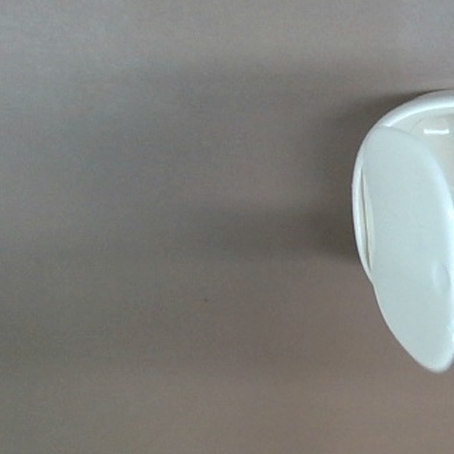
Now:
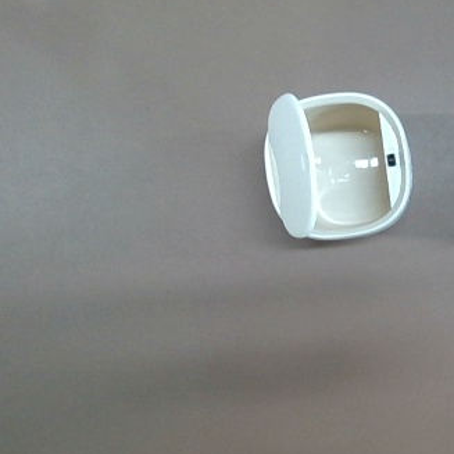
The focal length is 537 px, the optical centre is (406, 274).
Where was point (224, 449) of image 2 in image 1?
out of view
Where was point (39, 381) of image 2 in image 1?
[56, 383]
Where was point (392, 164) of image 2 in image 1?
out of view
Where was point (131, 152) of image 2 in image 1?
[152, 115]
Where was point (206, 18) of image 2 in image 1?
out of view
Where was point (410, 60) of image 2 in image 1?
out of view
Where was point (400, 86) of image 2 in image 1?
out of view
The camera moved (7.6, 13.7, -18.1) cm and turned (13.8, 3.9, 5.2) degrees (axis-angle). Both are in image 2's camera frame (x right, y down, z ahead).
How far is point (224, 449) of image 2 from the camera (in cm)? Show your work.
In image 1: out of view, so can't triangulate
Estimated depth ≈ 66.8 cm
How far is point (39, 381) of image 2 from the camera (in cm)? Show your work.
In image 1: (56, 383)
Lens distortion: too large to triangulate
Estimated depth ≈ 65.2 cm
